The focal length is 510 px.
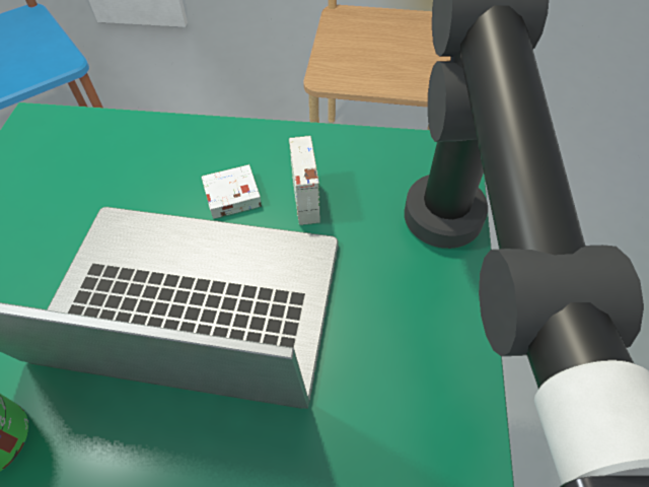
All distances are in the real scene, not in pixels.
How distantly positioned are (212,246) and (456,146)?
1.028 ft

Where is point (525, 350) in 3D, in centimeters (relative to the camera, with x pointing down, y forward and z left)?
(7.4, 35.1, -13.9)

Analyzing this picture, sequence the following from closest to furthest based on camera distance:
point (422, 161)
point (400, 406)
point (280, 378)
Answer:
point (280, 378)
point (400, 406)
point (422, 161)

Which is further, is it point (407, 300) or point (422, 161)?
point (422, 161)

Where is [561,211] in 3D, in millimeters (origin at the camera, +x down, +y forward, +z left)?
(-23, 369, -172)

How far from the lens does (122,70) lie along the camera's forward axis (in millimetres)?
2153

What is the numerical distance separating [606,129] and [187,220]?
182.5 cm

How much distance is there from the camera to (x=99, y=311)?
58.3cm

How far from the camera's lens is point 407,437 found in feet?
1.684

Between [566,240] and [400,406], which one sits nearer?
[566,240]

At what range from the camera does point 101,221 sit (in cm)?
65.7

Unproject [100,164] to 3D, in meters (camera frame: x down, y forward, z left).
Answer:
(-0.113, 0.730, 0.320)

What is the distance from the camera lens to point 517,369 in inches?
54.95

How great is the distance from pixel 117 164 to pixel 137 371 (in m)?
0.354

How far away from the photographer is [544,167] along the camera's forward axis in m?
0.383

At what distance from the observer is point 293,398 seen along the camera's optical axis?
48.2 cm

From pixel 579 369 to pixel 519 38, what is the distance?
280 mm

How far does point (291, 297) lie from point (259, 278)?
0.157 ft

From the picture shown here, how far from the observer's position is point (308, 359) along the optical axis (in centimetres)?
54.8

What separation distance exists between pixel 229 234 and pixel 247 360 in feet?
0.960

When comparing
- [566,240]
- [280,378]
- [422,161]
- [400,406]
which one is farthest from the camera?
[422,161]

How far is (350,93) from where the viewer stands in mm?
1362
